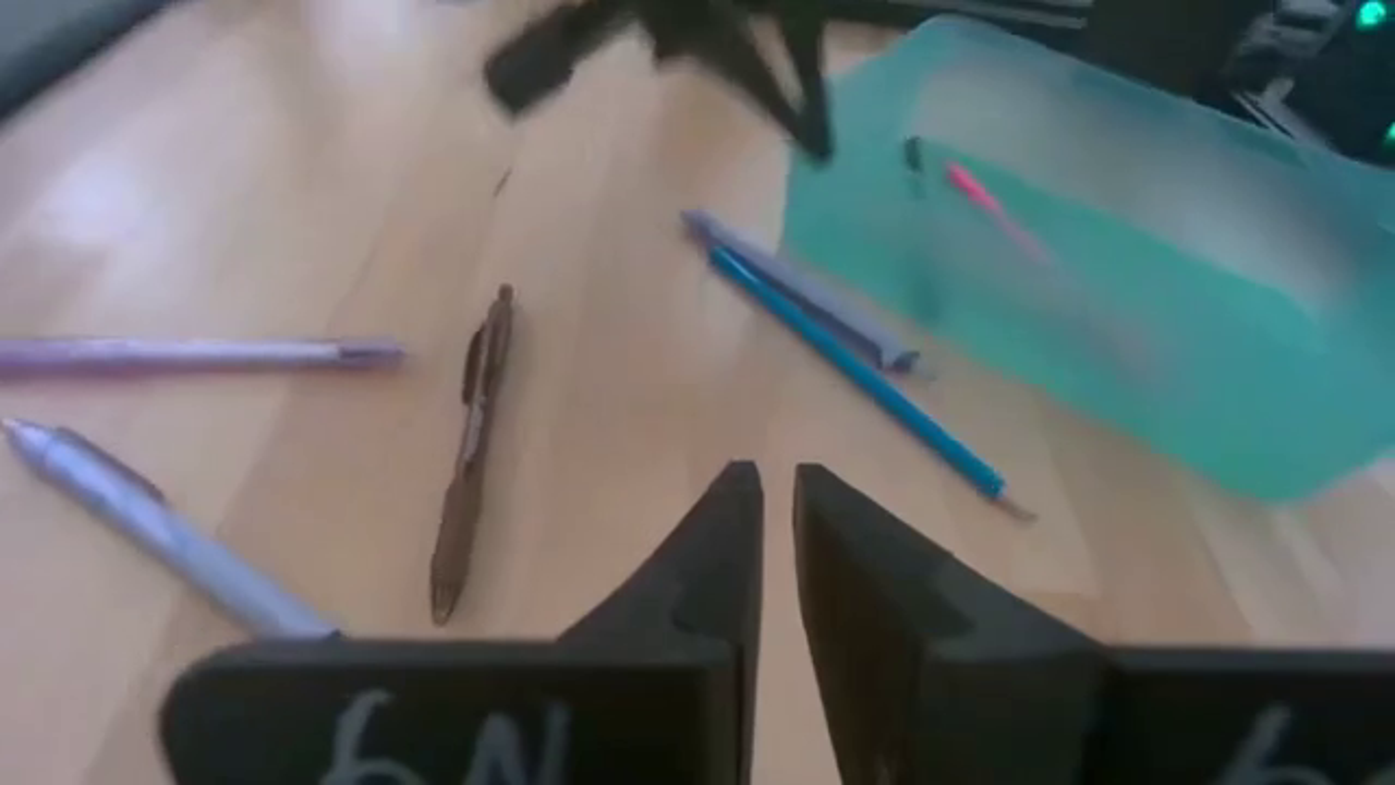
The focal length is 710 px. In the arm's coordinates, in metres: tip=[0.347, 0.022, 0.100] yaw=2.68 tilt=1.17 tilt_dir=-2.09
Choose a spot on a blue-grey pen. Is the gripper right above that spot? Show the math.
Blue-grey pen: pixel (66, 459)
Where the gripper would land: (677, 762)
Error right in the image ≈ -0.188 m
Error up in the image ≈ 0.070 m
Image right, in the arm's axes = (cos(yaw), sin(yaw)) = (cos(2.68), sin(2.68)) = (-0.895, 0.445)
Image up, in the arm's axes = (-sin(yaw), cos(yaw)) = (-0.445, -0.895)
Move = error right × image right + error up × image up = -0.188 × (-0.895, 0.445) + 0.070 × (-0.445, -0.895) = (0.137, -0.146) m
New position = tip + move = (0.347, 0.022) + (0.137, -0.146) = (0.484, -0.124) m
Length of the move = √(0.137² + (-0.146)²) = 0.200 m
Lined up (within 0.02 m)? 0.200 ≥ 0.02, so no
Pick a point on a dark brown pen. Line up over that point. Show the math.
Dark brown pen: pixel (487, 356)
Where the gripper would land: (677, 762)
Error right in the image ≈ -0.078 m
Error up in the image ≈ 0.136 m
Image right, in the arm's axes = (cos(yaw), sin(yaw)) = (cos(2.68), sin(2.68)) = (-0.895, 0.445)
Image up, in the arm's axes = (-sin(yaw), cos(yaw)) = (-0.445, -0.895)
Move = error right × image right + error up × image up = -0.078 × (-0.895, 0.445) + 0.136 × (-0.445, -0.895) = (0.009, -0.156) m
New position = tip + move = (0.347, 0.022) + (0.009, -0.156) = (0.356, -0.134) m
Length of the move = √(0.009² + (-0.156)²) = 0.156 m
Lined up already (within 0.02 m)? 0.156 ≥ 0.02, so no
